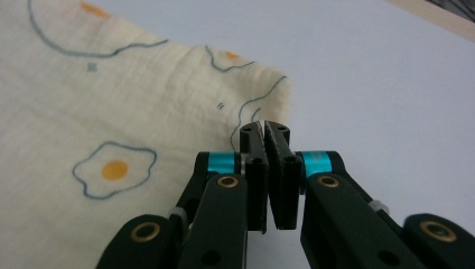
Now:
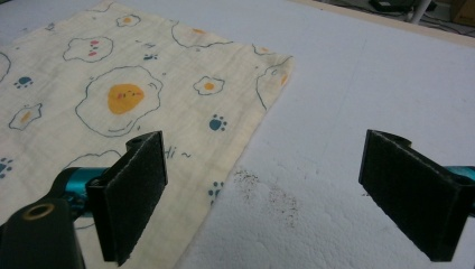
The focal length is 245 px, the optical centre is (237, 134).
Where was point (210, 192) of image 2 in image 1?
out of view
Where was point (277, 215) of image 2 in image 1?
out of view
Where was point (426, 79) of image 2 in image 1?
out of view
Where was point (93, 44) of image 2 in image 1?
out of view
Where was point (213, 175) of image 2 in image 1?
out of view
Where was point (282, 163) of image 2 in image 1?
out of view
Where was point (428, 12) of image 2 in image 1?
out of view
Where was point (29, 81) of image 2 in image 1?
out of view
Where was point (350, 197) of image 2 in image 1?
out of view
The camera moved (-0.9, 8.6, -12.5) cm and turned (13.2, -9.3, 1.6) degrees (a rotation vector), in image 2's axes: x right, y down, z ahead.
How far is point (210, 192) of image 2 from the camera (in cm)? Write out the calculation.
Same point in image 1: out of view, so can't triangulate
Estimated depth ≈ 16.2 cm
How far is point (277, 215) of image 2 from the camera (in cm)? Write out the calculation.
Same point in image 1: out of view, so can't triangulate
Estimated depth ≈ 15.3 cm
